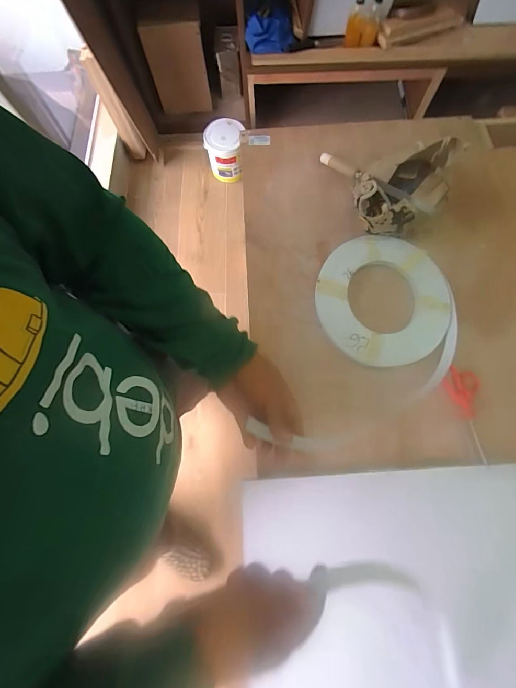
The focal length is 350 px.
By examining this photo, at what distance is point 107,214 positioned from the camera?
13.70 inches

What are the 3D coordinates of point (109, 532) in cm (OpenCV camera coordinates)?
(-11.4, 13.6, 30.3)

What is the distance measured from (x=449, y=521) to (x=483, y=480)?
0.318 ft

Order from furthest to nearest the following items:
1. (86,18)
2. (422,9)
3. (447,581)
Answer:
1. (422,9)
2. (86,18)
3. (447,581)

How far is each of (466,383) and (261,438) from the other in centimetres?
45.4

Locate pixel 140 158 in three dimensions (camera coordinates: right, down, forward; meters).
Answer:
(-0.525, -0.837, 1.419)

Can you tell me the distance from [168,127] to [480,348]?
1.50m

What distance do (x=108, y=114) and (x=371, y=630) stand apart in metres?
1.67

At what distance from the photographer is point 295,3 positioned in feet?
3.57

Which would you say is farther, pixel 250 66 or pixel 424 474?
pixel 250 66

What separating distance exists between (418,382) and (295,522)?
359 mm

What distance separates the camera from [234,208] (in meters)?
1.41

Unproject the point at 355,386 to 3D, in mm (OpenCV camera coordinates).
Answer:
(191, 68, 716)

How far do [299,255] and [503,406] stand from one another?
49.2cm

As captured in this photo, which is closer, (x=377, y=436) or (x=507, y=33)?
(x=377, y=436)

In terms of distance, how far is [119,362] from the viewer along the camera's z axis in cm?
30.9

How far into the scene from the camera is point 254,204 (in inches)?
30.52

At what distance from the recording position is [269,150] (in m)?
0.79

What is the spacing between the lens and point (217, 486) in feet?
4.00

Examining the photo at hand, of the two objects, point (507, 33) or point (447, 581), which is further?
point (507, 33)

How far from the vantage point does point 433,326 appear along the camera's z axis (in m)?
0.69

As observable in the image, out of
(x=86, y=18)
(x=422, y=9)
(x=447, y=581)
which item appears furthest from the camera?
(x=422, y=9)

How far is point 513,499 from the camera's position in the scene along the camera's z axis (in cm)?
66.0
